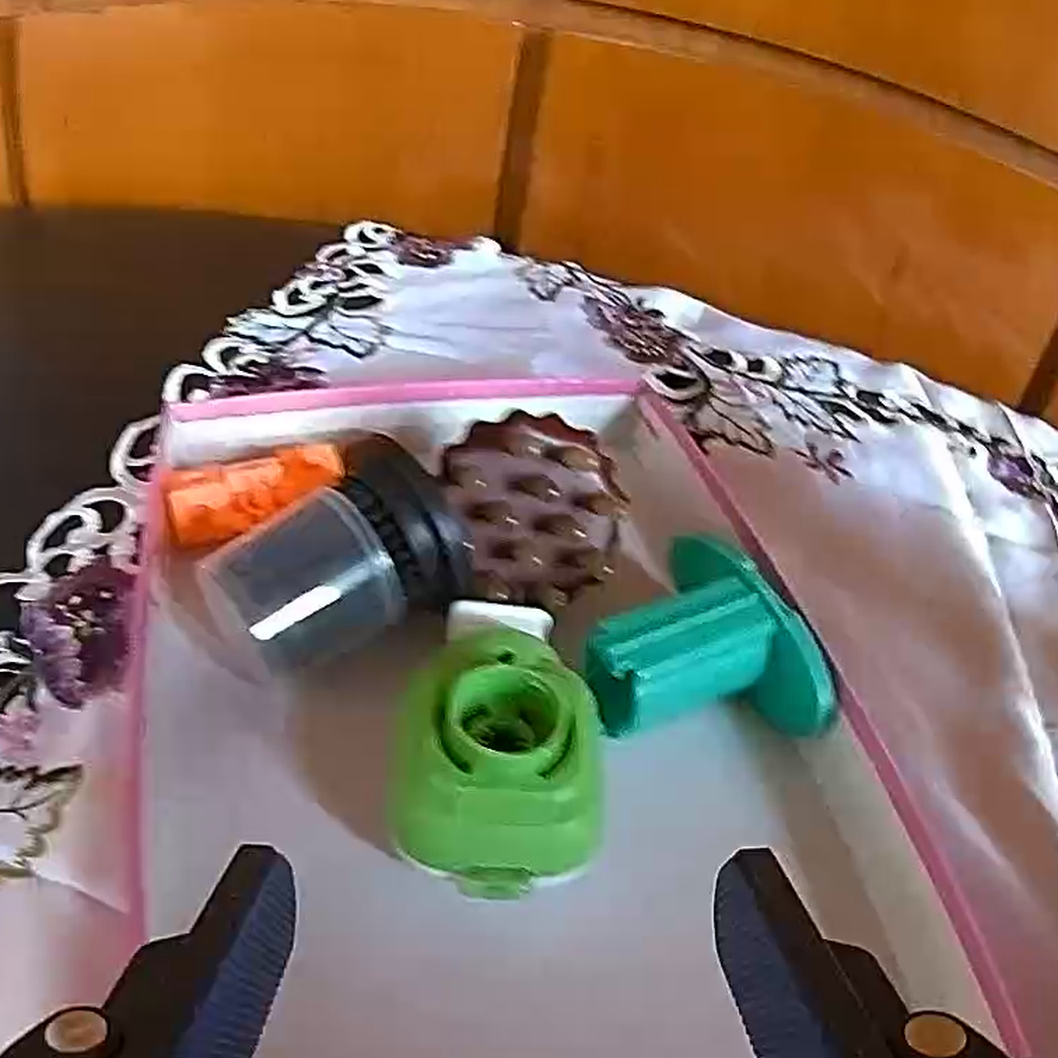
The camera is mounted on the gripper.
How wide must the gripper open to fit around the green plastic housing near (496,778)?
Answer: about 0.047 metres
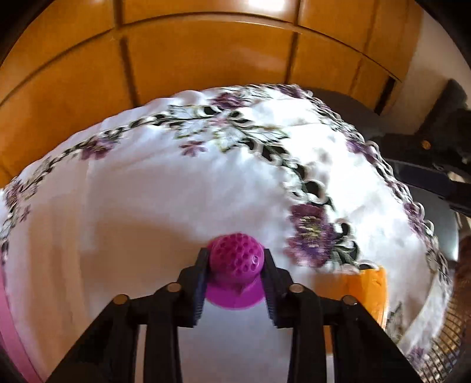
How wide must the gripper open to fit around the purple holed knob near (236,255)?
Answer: about 0.029 metres
